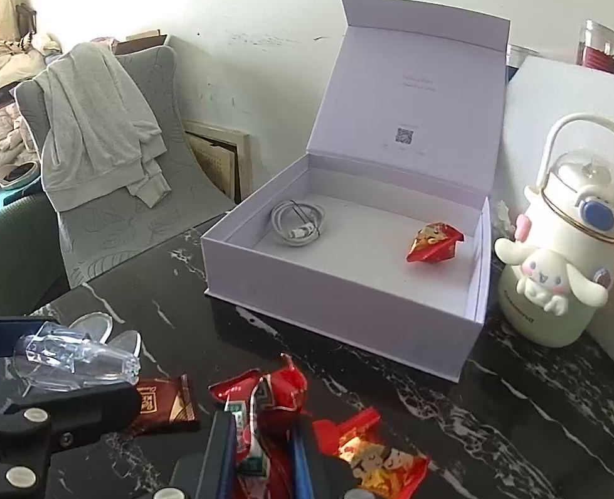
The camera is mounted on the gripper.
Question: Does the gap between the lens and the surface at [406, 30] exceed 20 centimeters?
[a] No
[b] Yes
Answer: [b] Yes

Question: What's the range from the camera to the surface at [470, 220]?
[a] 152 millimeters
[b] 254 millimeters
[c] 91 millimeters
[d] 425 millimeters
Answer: [d] 425 millimeters

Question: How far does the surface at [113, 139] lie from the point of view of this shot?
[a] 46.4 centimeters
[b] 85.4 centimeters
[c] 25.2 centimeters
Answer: [b] 85.4 centimeters

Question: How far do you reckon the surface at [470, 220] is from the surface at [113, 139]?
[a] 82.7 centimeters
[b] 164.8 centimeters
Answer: [a] 82.7 centimeters

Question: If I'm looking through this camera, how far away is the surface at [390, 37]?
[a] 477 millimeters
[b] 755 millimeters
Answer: [a] 477 millimeters

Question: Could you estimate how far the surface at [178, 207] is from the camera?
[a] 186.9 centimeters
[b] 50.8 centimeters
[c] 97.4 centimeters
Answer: [c] 97.4 centimeters

